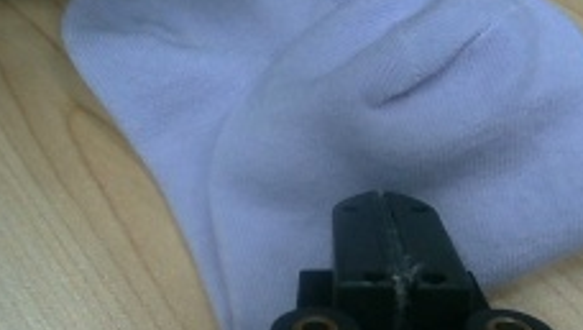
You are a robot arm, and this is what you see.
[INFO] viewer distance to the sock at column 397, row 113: 89 millimetres
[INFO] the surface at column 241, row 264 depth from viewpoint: 95 millimetres
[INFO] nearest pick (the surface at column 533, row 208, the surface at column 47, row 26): the surface at column 533, row 208
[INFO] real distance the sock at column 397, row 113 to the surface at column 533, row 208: 27 millimetres
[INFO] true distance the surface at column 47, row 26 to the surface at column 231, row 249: 81 millimetres
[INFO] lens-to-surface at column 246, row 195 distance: 97 millimetres
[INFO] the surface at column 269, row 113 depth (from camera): 97 millimetres
